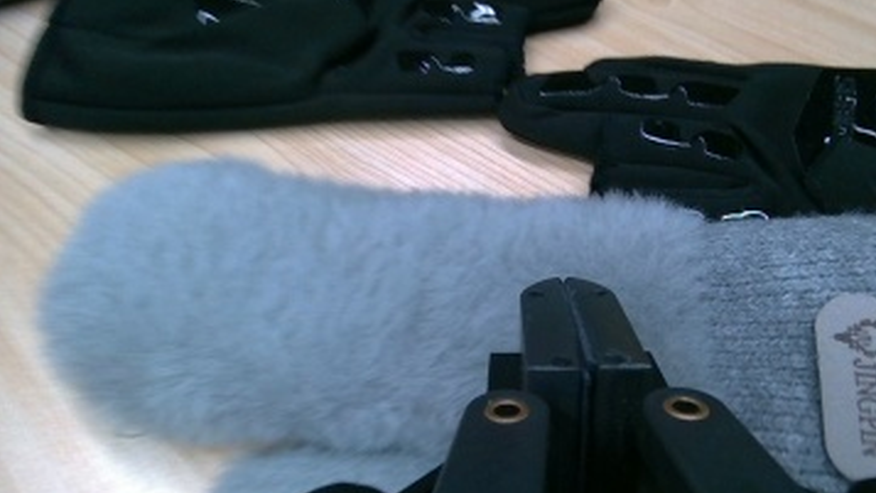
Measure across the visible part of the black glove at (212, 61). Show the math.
Real span ≈ 18.0 cm
Edge pixels: (33, 61), (521, 61)
Apparent span = 521 - 33 = 488 px
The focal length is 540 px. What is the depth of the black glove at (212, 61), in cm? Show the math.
Depth = focal length · real span / apparent span = 540 · 18.0 / 488 = 19.9 cm
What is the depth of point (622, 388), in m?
0.075
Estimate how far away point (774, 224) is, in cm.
12.4
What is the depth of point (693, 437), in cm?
6.3
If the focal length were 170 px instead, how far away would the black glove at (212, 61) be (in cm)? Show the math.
Depth = focal length · real span / apparent span = 170 · 18.0 / 488 = 6.3 cm
